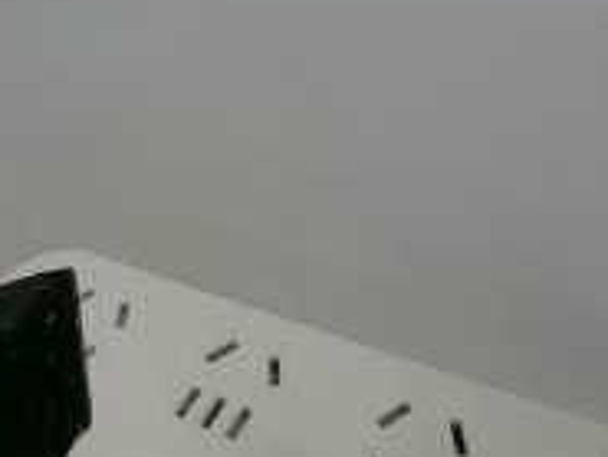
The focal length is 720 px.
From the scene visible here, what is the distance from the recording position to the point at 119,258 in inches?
9.04

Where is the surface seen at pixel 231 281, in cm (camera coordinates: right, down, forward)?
(-2.2, 1.6, 21.7)

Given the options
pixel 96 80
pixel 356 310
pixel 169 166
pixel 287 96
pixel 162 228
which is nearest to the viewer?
pixel 356 310

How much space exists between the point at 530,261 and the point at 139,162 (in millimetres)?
143

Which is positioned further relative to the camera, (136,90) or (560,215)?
(136,90)

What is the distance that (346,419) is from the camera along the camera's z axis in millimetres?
144

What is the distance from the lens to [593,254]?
20.8 centimetres

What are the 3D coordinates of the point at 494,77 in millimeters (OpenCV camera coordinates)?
(76, -60, 280)

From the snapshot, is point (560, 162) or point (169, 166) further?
point (169, 166)

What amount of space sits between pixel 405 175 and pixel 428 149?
16 mm

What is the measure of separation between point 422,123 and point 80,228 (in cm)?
12.6

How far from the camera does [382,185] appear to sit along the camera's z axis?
241mm

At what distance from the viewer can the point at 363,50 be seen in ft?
1.00

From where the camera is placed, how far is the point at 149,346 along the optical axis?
16.4 cm

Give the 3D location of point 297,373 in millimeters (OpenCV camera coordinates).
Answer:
(-1, 31, 153)

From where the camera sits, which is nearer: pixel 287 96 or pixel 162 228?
pixel 162 228

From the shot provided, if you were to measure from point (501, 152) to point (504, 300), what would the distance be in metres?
0.07

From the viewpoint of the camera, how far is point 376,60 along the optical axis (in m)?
0.30

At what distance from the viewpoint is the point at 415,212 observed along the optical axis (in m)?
0.23

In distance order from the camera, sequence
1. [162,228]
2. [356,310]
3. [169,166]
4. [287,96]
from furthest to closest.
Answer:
[287,96]
[169,166]
[162,228]
[356,310]

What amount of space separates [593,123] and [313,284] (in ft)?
0.40

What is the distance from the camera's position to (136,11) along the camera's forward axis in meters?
0.35

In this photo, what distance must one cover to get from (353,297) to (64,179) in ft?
0.40
